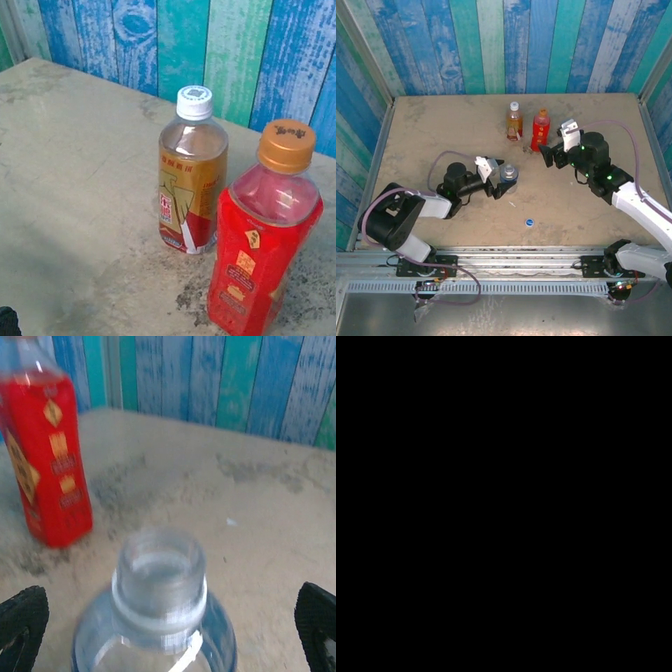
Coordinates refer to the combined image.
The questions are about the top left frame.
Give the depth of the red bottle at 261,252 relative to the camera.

Maybe 9.1 in.

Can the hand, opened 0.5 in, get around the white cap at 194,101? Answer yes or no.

no

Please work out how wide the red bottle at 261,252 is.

That'd be about 2.3 in.

